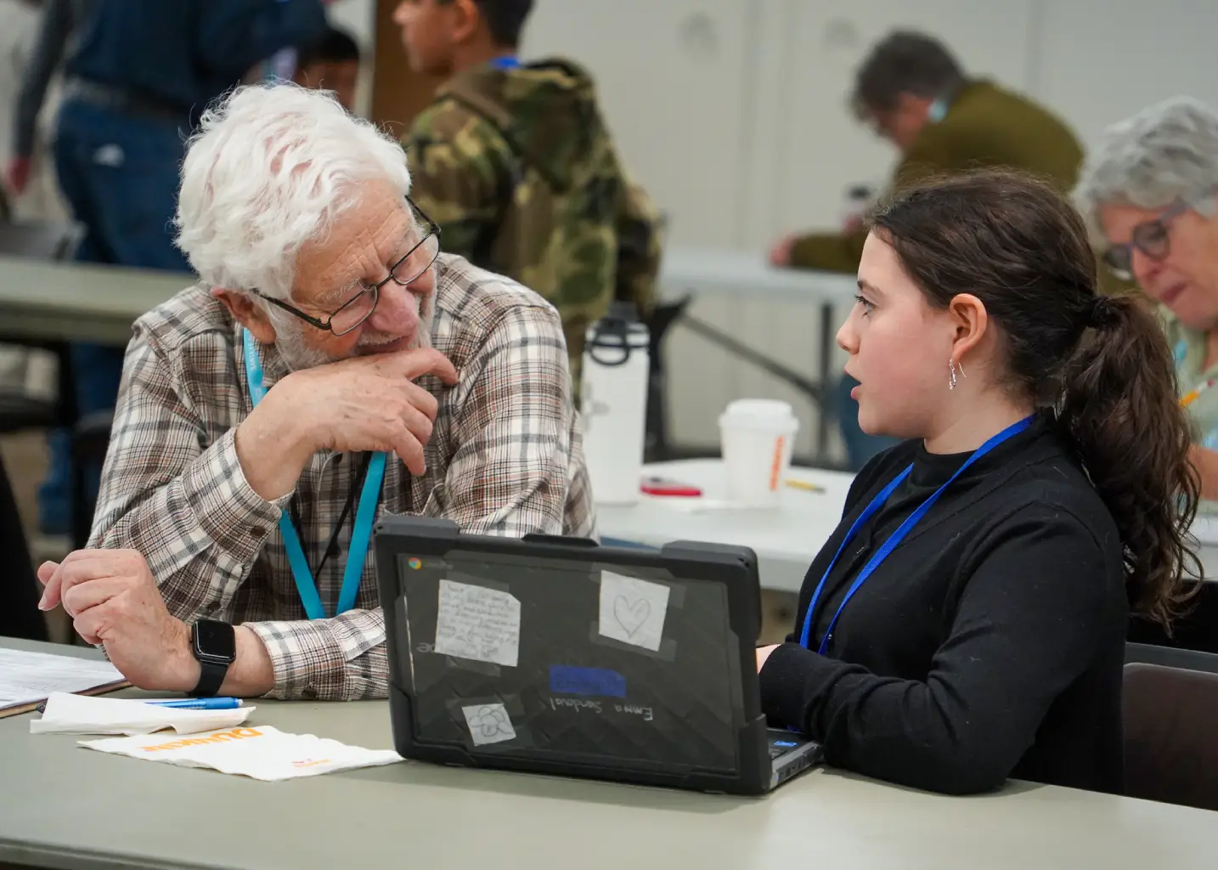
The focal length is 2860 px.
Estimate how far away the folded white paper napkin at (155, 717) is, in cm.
259.9
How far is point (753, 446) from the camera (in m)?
4.630
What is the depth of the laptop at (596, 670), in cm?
231.1
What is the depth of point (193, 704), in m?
2.716
